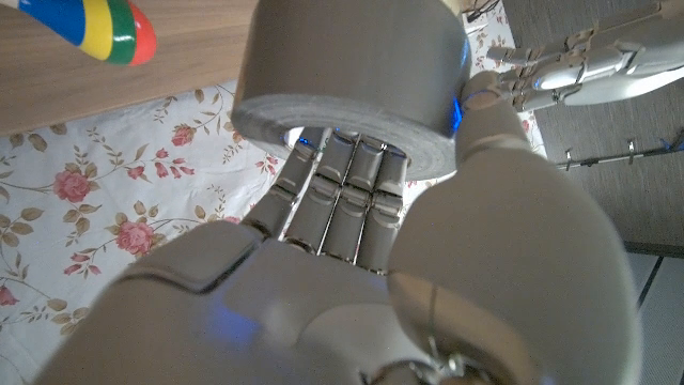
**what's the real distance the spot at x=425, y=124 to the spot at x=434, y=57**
Somewhere around 2.3cm.

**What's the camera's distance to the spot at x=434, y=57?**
About 8.7cm.

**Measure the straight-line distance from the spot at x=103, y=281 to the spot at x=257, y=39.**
Roughly 54.6cm.

